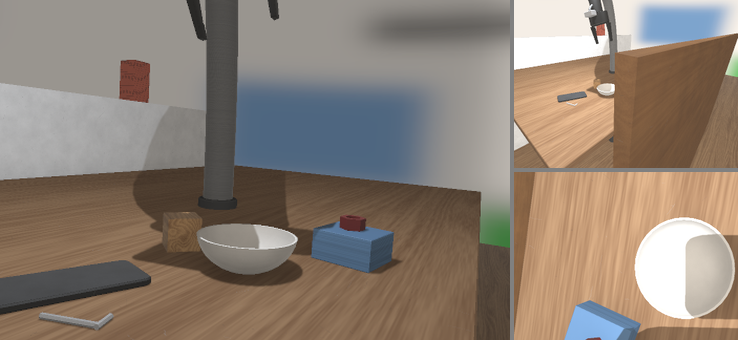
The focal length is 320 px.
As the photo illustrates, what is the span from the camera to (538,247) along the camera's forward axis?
1.720 feet

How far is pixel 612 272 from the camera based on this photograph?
481mm

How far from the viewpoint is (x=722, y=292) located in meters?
0.395

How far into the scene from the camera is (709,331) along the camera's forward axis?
1.418ft

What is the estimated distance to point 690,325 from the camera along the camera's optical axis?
1.448ft

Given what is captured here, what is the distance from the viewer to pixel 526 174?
34.39 inches

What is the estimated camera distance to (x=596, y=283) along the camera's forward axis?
0.491m

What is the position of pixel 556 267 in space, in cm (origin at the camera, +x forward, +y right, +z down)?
(51.4, -10.8, 1.8)

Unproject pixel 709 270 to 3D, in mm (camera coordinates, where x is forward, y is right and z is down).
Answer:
(425, 114, 20)

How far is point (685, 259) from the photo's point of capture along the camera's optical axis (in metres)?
0.436

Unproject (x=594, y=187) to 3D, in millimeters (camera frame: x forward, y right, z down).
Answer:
(485, -46, -102)

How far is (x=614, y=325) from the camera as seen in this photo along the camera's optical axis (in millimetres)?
435
